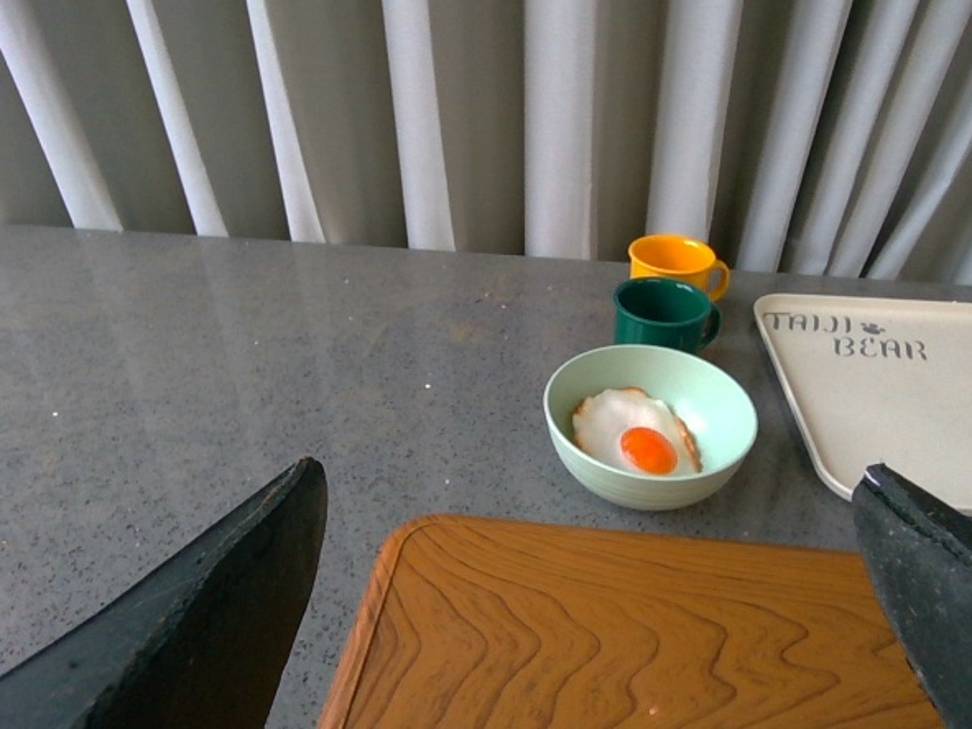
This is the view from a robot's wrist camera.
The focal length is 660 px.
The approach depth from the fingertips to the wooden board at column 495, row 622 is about 0.132 meters.
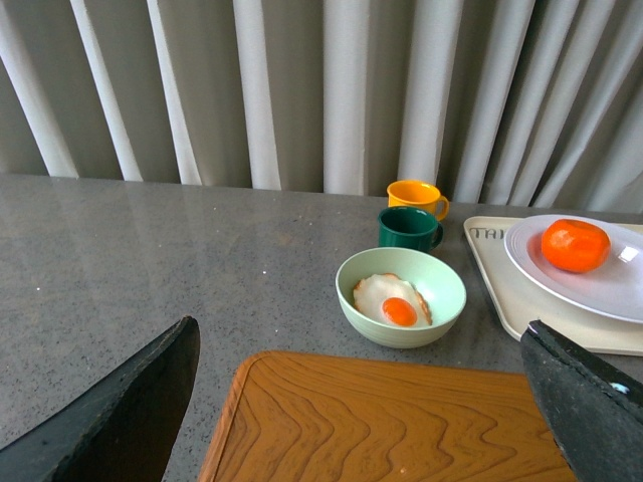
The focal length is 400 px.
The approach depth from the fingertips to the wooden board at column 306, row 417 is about 0.132 meters.
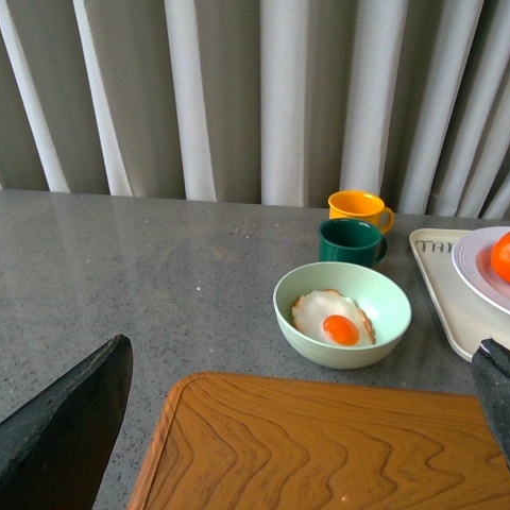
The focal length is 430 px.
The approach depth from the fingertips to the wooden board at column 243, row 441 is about 0.132 meters.
